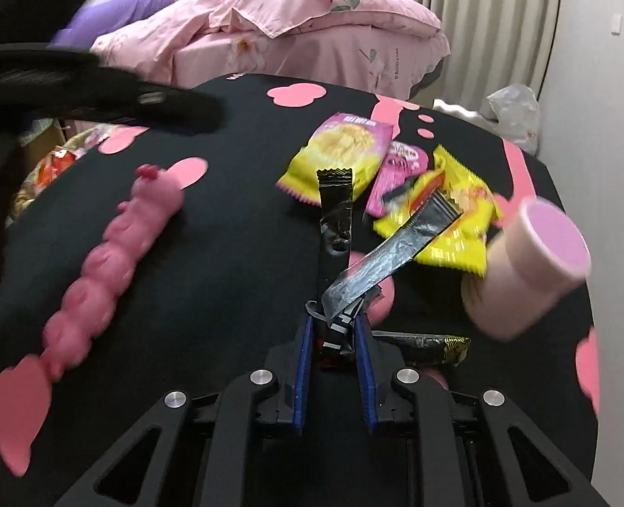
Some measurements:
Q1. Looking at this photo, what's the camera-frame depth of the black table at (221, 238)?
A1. Approximately 17.0 centimeters.

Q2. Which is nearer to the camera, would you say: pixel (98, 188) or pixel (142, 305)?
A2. Pixel (142, 305).

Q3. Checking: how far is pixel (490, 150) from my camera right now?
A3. Approximately 26.6 centimeters.

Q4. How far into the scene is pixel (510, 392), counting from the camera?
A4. Approximately 11.0 centimeters.

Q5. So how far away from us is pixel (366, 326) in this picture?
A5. Approximately 10.8 centimeters.

